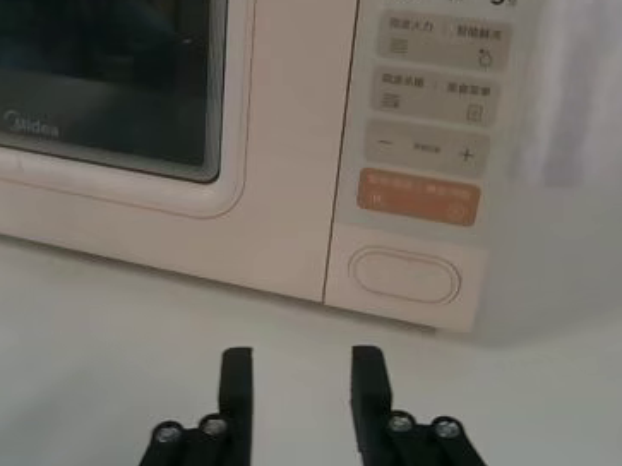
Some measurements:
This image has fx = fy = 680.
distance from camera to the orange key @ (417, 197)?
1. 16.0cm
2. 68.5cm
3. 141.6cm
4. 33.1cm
4
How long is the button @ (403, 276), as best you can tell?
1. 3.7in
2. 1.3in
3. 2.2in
3
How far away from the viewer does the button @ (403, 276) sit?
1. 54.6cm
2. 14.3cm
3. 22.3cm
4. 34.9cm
4
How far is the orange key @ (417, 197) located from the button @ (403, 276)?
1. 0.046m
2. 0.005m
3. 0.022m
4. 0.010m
1
